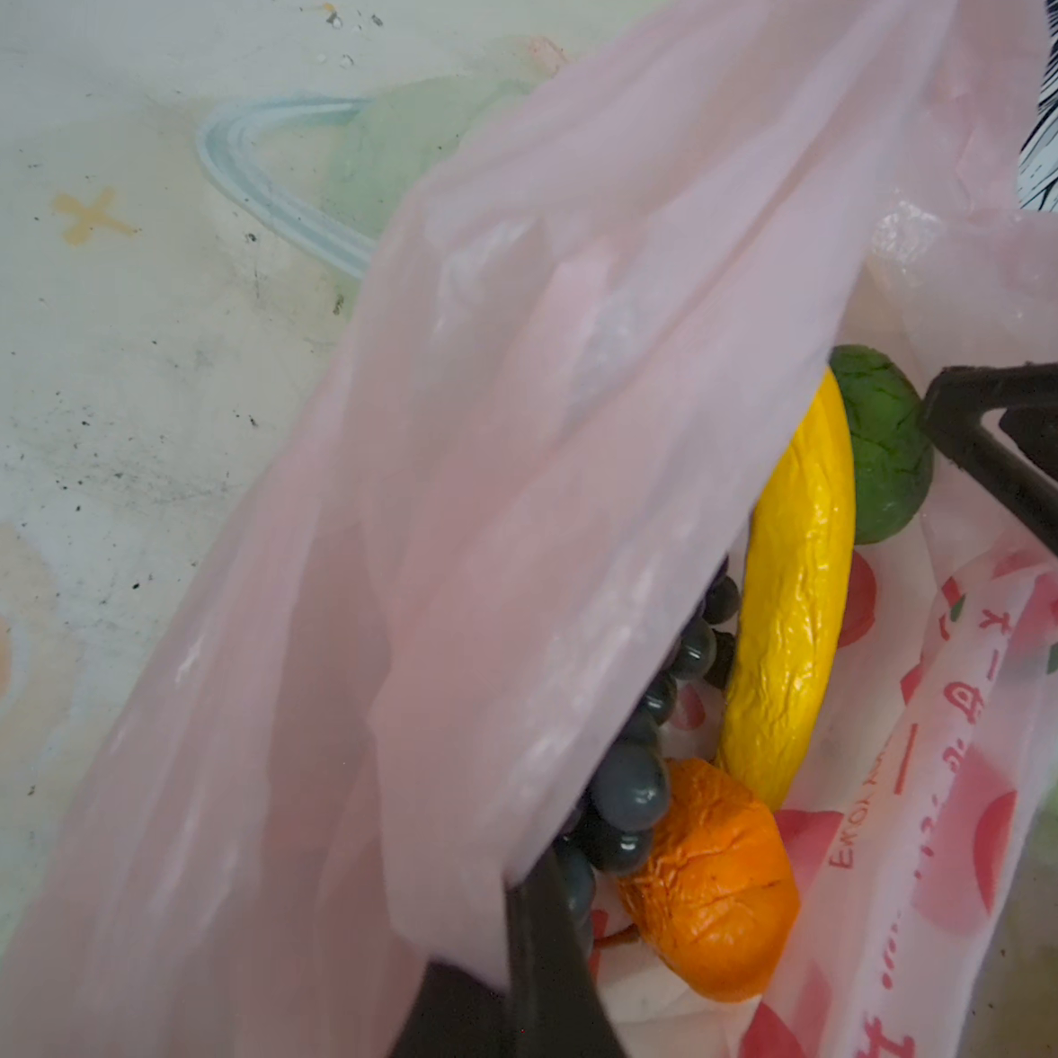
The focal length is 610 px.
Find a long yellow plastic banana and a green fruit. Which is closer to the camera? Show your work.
Long yellow plastic banana: at (803, 516), depth ≈ 17.5 cm
Green fruit: at (881, 400), depth ≈ 21.2 cm
Comparison: 17.5 < 21.2
Closer: long yellow plastic banana
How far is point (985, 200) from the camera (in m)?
0.206
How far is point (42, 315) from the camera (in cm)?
18.2
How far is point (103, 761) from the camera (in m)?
0.153
